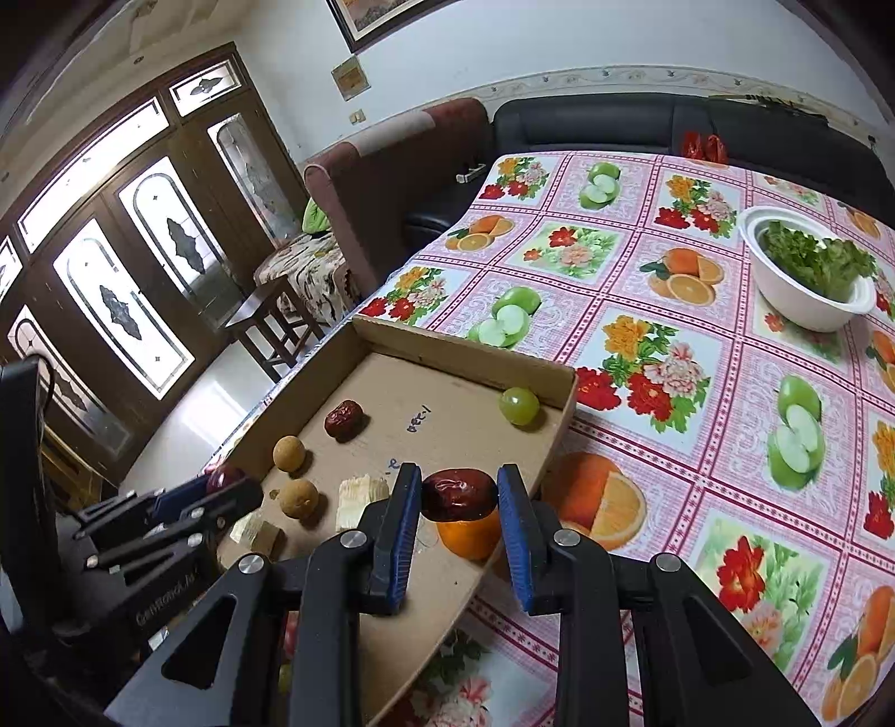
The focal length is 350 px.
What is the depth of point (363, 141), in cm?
102.9
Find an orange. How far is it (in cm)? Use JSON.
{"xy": [688, 288], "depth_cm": 24.0}
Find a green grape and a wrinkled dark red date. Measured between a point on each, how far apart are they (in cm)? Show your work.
Green grape: pixel (520, 405), depth ≈ 20.5 cm
Wrinkled dark red date: pixel (455, 495), depth ≈ 11.4 cm
Difference in the image plane ≈ 4.7 cm
Depth difference = 20.5 - 11.4 = 9.1 cm
Straight-line distance = √(difference in the image plane² + depth difference²) = √(4.7² + 9.1²) = 10.2 cm
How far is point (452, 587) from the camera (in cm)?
15.8
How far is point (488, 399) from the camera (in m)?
0.234
